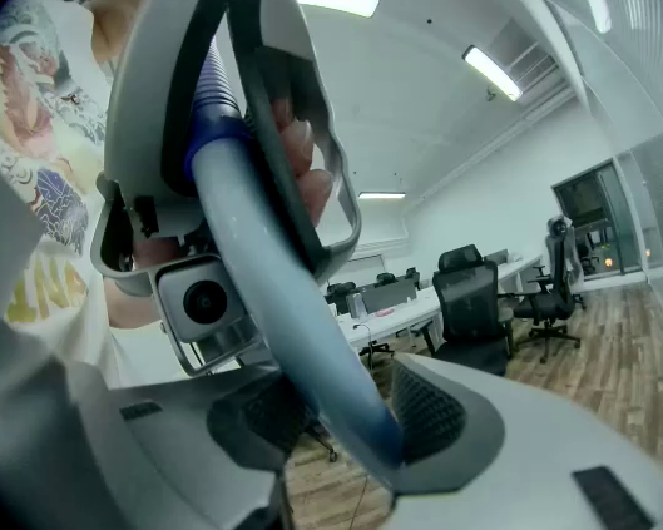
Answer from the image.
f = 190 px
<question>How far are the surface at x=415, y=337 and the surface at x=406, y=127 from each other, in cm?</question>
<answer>Around 409.5 cm, point to point.</answer>
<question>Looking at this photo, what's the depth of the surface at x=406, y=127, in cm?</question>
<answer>Somewhere near 304.8 cm.</answer>
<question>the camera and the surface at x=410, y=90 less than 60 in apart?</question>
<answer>No</answer>
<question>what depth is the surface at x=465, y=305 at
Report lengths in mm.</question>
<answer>About 1374 mm from the camera.</answer>
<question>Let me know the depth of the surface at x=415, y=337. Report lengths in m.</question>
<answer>3.171 m, roughly.</answer>
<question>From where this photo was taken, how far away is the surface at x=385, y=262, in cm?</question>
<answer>I'd say 598.1 cm.</answer>
